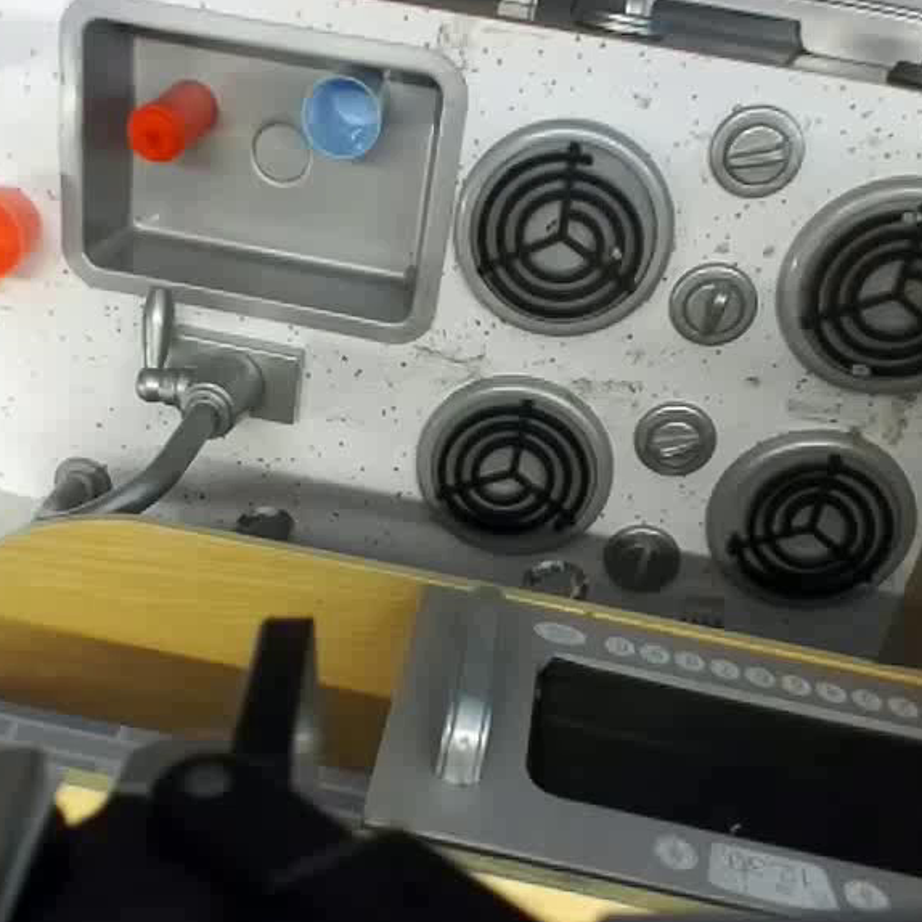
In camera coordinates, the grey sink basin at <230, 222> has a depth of 0.81m.
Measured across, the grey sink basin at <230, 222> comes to 0.17m.
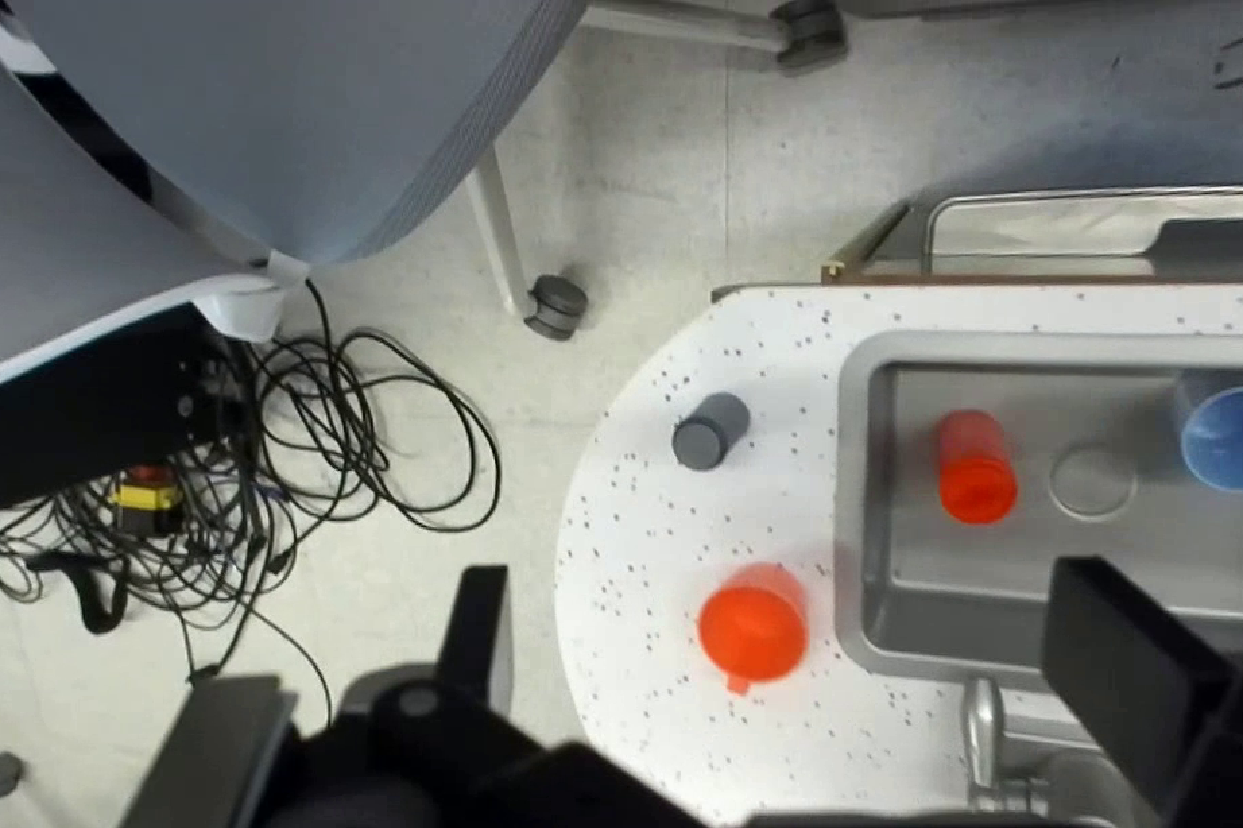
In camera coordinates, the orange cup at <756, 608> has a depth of 0.49m.
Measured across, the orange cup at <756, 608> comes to 0.06m.
